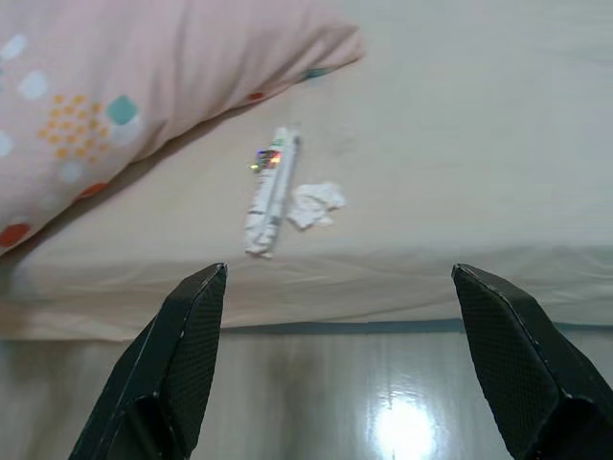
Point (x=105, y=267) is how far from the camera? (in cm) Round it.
38
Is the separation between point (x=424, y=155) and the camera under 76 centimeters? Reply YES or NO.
YES
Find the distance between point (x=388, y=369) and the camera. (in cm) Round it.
70
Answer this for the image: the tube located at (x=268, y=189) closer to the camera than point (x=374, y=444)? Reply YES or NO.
YES
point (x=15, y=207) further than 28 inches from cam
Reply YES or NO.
NO
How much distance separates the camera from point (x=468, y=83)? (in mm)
384
